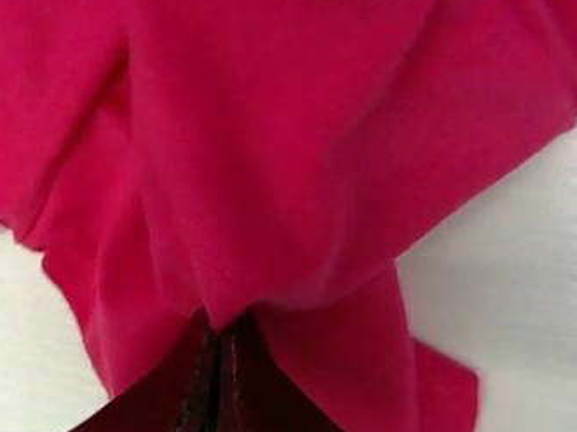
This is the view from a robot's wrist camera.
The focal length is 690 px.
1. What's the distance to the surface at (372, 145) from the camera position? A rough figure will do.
around 144 millimetres
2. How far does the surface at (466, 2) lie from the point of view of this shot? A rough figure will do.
around 137 millimetres
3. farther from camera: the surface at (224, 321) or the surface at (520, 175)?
the surface at (520, 175)
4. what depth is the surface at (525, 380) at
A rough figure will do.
around 166 millimetres
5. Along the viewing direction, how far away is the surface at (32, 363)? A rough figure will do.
around 204 millimetres
